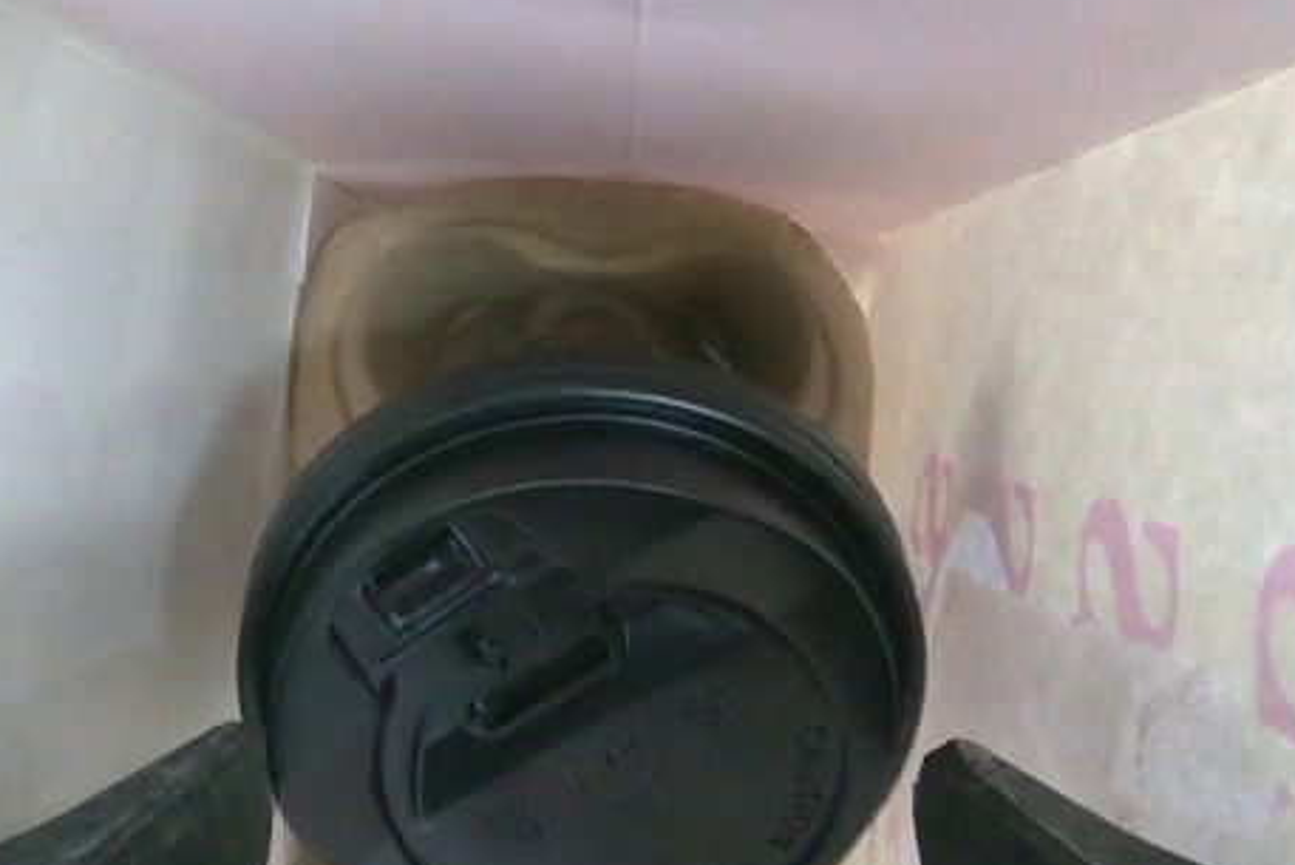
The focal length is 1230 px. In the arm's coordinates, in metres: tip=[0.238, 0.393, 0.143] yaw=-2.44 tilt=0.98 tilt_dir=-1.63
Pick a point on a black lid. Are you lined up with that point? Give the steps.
Black lid: at (582, 648)
Spot straight below the gripper: (589, 754)
Offset right in the picture ≈ -0.011 m
Offset up in the picture ≈ 0.017 m
Picture right, in the arm's axes = (cos(yaw), sin(yaw)) = (cos(-2.44), sin(-2.44)) = (-0.764, -0.645)
Picture up, in the arm's axes = (-sin(yaw), cos(yaw)) = (0.645, -0.764)
Move = offset right × picture right + offset up × picture up = -0.011 × (-0.764, -0.645) + 0.017 × (0.645, -0.764) = (0.019, -0.006) m
New position = tip + move = (0.238, 0.393) + (0.019, -0.006) = (0.257, 0.387) m
Length of the move = √(0.019² + (-0.006)²) = 0.01992 m
Lined up (within 0.02 m)? 0.01992 < 0.02, so yes
